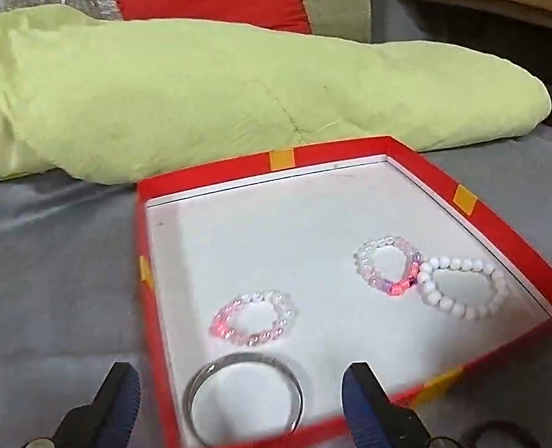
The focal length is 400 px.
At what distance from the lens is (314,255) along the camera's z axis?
298 millimetres

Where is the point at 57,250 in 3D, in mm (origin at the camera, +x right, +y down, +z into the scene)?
(-205, 21, 337)

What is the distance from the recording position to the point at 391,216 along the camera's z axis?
0.336m

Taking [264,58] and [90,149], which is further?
[264,58]

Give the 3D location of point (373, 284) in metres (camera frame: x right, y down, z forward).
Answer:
(0.067, 0.040, 0.268)

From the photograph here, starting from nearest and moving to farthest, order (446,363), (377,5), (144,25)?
(446,363)
(144,25)
(377,5)

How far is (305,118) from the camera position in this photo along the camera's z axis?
0.415 m

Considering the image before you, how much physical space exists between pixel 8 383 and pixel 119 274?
125 millimetres

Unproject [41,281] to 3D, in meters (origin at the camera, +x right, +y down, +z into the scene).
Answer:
(-0.199, 0.046, 0.298)

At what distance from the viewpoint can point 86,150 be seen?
1.172ft

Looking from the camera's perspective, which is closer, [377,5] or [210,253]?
[210,253]

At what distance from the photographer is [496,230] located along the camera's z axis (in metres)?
0.288

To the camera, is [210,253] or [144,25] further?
[144,25]

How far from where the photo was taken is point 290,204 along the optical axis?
355mm

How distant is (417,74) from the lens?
0.444 metres

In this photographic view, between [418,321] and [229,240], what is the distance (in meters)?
0.157

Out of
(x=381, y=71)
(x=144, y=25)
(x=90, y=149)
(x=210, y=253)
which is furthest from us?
(x=381, y=71)

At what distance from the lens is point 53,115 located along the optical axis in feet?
1.092

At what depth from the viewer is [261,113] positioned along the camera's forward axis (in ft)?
1.308

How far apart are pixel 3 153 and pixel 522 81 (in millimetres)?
652

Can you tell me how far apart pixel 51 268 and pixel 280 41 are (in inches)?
13.11

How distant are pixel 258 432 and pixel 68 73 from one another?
0.360 meters

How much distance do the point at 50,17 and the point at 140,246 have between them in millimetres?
391
